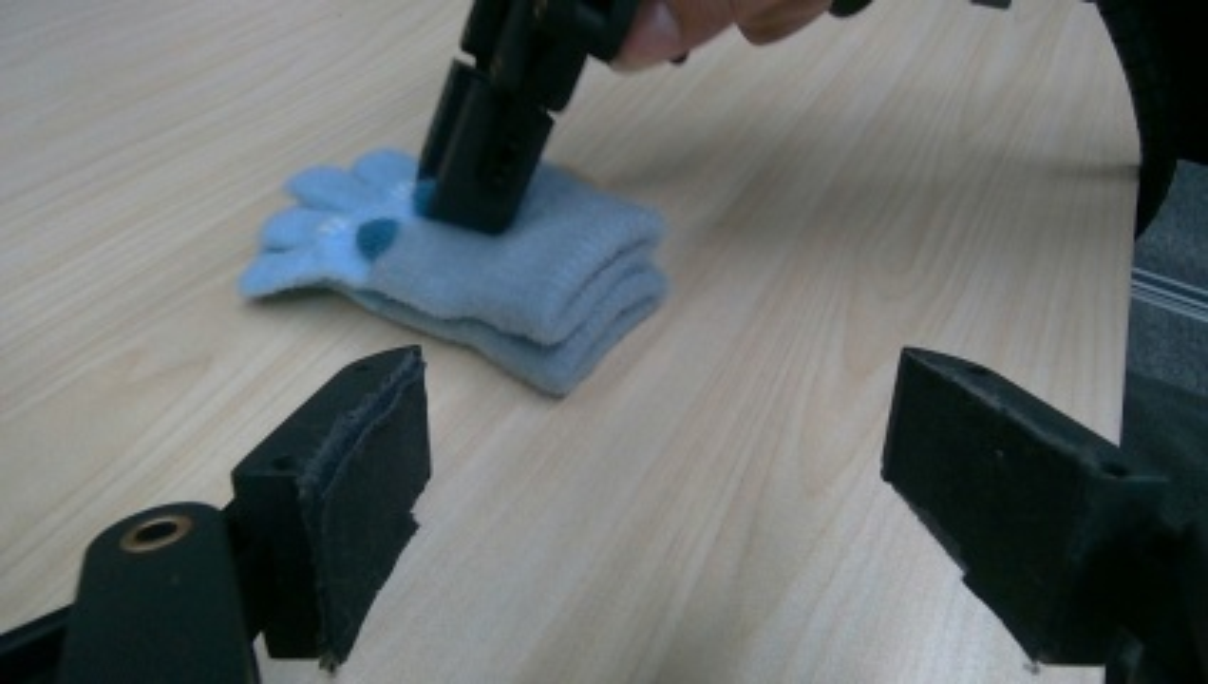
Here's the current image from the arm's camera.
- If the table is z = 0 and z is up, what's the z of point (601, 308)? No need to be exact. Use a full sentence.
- Point (601, 308) is 17 mm above the table.
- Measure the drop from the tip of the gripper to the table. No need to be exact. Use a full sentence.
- The tool tip's height over the table is 54 mm.
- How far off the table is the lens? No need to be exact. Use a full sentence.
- The lens's height over the table is 145 mm.
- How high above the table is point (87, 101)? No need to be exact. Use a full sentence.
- Measured up from the table, point (87, 101) is at 0 mm.
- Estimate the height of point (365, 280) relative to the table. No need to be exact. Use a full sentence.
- Point (365, 280) is 19 mm above the table.
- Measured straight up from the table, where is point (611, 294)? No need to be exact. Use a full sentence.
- Relative to the table, the height of point (611, 294) is 17 mm.
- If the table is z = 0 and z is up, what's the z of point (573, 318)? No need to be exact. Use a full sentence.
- Relative to the table, the height of point (573, 318) is 21 mm.
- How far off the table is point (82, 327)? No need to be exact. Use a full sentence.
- Point (82, 327) is 0 mm above the table.
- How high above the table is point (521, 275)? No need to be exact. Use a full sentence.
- Relative to the table, the height of point (521, 275) is 29 mm.
